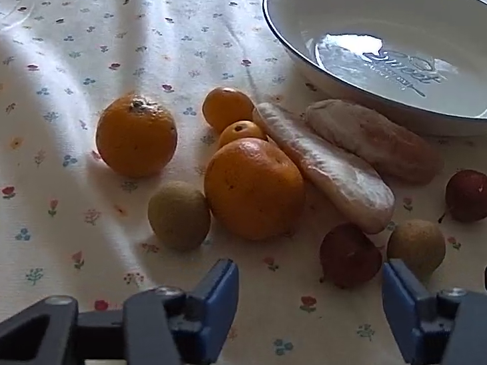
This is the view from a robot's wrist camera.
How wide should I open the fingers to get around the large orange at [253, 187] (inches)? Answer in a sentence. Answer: The breadth of the large orange at [253, 187] is about 1.5 in.
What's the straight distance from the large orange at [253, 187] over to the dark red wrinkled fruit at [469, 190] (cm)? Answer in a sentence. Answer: The straight-line distance between the large orange at [253, 187] and the dark red wrinkled fruit at [469, 190] is 10.7 cm.
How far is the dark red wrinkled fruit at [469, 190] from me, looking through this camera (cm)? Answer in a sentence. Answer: In this image, the depth of the dark red wrinkled fruit at [469, 190] is roughly 23.4 cm.
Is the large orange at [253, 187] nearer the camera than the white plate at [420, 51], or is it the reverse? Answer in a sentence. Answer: Between the large orange at [253, 187] and the white plate at [420, 51], the one that comes first in depth is the large orange.
